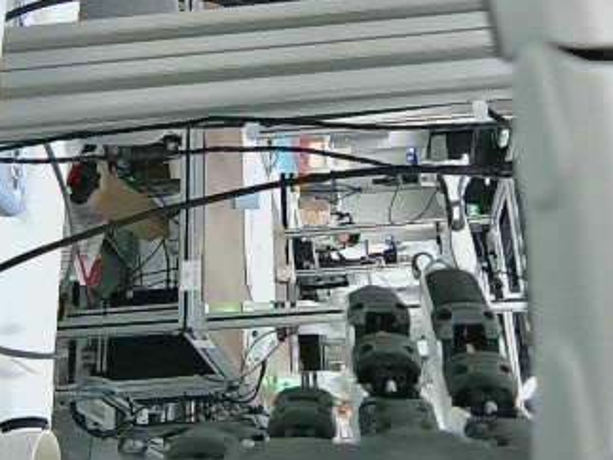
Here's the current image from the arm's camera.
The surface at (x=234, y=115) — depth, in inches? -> 19.3
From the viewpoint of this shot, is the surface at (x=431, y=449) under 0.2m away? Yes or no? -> Yes
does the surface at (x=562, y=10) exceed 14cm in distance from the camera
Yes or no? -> No
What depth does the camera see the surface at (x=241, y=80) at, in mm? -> 486
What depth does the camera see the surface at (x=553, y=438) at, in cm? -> 7.3
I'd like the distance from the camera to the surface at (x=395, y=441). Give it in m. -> 0.103
